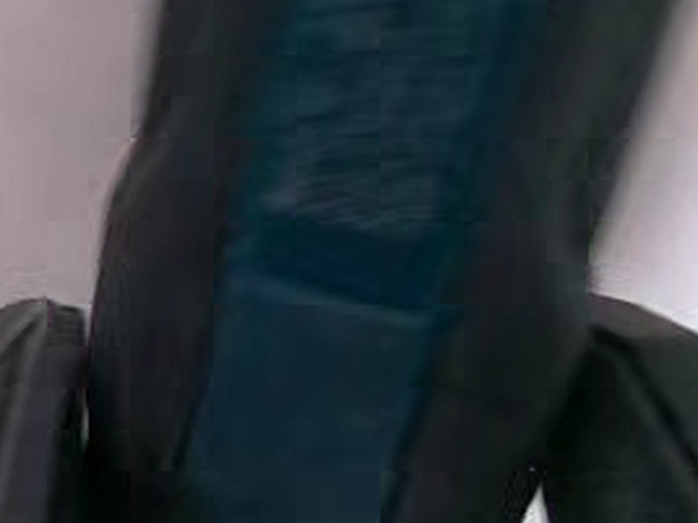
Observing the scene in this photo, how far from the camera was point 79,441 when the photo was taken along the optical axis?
0.077 m

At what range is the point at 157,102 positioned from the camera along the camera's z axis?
73 millimetres

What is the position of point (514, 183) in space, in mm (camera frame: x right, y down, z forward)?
(10, -5, 67)

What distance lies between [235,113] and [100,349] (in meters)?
0.023

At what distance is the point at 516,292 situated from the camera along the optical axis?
0.232 feet

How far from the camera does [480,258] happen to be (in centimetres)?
6.8

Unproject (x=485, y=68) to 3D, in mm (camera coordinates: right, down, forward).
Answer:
(8, -12, 64)

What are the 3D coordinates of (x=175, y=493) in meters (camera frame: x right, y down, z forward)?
(-0.013, 0.017, 0.074)

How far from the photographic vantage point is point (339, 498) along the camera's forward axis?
0.073 meters

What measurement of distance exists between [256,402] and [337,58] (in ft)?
0.078

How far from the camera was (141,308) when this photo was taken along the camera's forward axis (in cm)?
7.3

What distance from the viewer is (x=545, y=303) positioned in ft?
0.239

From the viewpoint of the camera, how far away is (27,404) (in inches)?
2.73

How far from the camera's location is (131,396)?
2.94 inches
